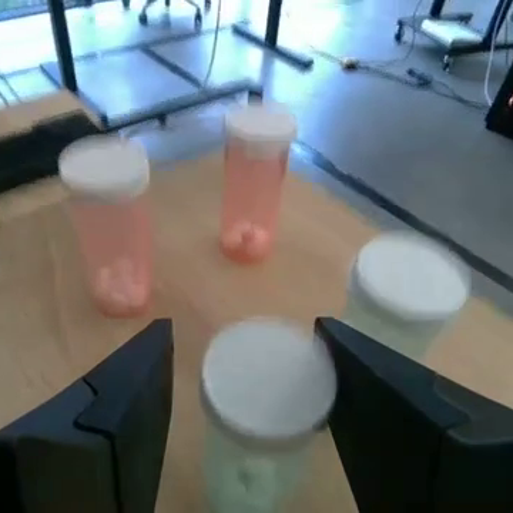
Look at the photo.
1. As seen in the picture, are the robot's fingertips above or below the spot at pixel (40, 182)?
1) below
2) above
1
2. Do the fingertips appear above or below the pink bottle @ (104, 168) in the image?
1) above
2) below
2
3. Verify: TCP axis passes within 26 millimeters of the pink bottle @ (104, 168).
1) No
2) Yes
1
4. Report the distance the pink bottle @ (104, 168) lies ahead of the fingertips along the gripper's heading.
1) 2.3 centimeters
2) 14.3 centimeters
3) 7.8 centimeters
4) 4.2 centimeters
4
